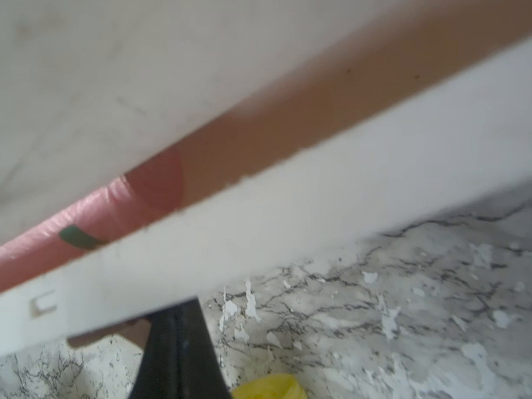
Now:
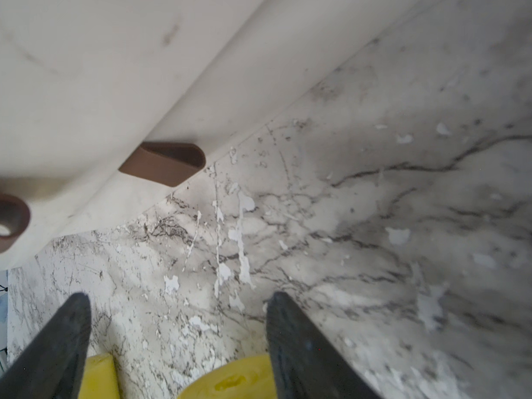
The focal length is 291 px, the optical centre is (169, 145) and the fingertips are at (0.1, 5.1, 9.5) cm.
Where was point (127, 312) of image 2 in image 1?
[107, 356]
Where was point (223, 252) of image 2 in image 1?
[231, 291]
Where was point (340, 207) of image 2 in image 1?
[331, 257]
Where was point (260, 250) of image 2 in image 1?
[266, 288]
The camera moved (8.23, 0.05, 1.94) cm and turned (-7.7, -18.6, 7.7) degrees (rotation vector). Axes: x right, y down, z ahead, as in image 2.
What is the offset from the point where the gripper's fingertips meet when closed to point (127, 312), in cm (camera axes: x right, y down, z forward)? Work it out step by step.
Match in image 1: (107, 356)
Lens distortion: small
Without the rotation = (107, 356) rotated by (7.7, 18.6, -7.7) degrees = (228, 301)
Shift in x = 228 - 127 = 101 px
Pixels from centre = 228 - 169 = 59 px
Depth = (focal length · move right - pixels from centre · move ahead) / shift = (291 · 8.23 - 59 · 1.94) / 101 = (2394.93 - 114.46) / 101 = 2280.47 / 101 = 22.6 cm
Right of the camera ≈ -3.3 cm
Down from the camera ≈ 12.1 cm
From the fingertips = (right, down, depth) - fingertips = (-3.3, 12.1, 22.6) - (0.1, 5.1, 9.5) = (-3.4, 7.0, 13.1) cm
Between the fingers? no
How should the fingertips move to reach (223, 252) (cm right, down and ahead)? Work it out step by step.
Match in image 1: (231, 291)
Lens distortion: small
Without the rotation = (231, 291) rotated by (7.7, 18.6, -7.7) degrees = (353, 245)
Shift in x = 353 - 223 = 130 px
Pixels from centre = 353 - 169 = 184 px
Depth = (focal length · move right - pixels from centre · move ahead) / shift = (291 · 8.23 - 184 · 1.94) / 130 = (2394.93 - 356.96) / 130 = 2037.97 / 130 = 15.7 cm
Right of the camera ≈ 2.9 cm
Down from the camera ≈ 5.4 cm
From the fingertips = (right, down, depth) - fingertips = (2.9, 5.4, 15.7) - (0.1, 5.1, 9.5) = (2.8, 0.3, 6.2) cm
Between the fingers? no
